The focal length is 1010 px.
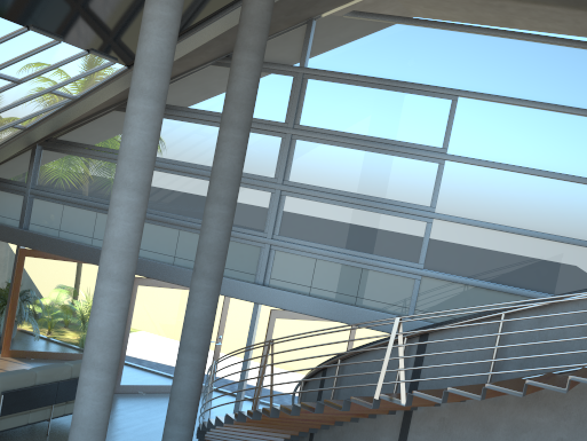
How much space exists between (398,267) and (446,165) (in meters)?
1.70

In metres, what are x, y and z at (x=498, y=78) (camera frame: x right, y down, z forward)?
(3.03, -2.10, 15.43)

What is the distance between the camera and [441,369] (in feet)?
35.0

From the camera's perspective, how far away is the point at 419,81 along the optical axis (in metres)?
15.7

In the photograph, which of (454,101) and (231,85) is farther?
(454,101)

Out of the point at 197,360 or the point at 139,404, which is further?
the point at 139,404

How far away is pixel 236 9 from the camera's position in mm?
14545

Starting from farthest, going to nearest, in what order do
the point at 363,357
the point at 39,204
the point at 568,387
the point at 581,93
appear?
the point at 39,204 → the point at 581,93 → the point at 363,357 → the point at 568,387

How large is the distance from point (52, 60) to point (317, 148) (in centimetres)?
430

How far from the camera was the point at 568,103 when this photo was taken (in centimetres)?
1523

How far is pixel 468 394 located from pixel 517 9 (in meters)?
8.28

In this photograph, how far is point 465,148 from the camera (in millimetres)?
15486

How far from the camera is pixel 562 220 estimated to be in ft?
49.8

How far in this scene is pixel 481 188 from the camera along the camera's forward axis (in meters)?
15.4

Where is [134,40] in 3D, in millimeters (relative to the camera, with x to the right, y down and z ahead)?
(-2296, -2582, 14725)

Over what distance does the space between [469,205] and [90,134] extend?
674cm

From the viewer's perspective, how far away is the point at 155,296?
16949 mm

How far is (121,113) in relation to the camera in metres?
17.5

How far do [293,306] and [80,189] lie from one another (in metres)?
4.64

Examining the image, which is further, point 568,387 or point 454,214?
point 454,214

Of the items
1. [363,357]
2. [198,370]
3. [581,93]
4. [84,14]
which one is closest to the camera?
[363,357]

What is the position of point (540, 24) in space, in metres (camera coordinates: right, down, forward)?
(3.88, -3.07, 16.46)

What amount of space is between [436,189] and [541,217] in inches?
62.7
